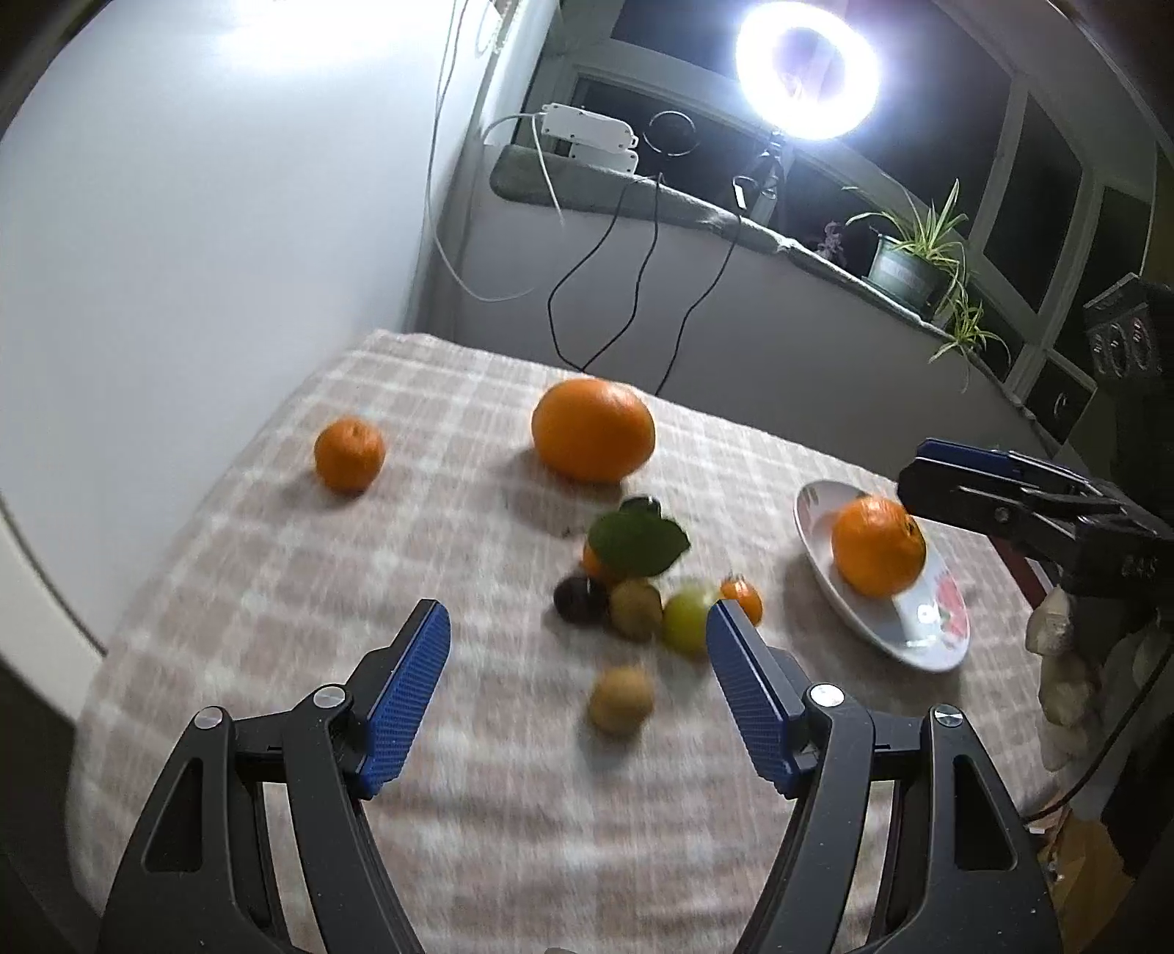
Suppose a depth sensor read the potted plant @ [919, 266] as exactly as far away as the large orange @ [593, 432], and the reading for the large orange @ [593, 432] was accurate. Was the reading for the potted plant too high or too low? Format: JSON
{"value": "too low"}
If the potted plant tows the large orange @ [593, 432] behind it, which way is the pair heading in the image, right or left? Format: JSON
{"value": "right"}
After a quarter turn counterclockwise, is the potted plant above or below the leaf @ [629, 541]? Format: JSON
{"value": "above"}
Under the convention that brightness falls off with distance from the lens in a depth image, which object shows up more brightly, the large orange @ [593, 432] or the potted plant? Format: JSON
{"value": "the large orange"}
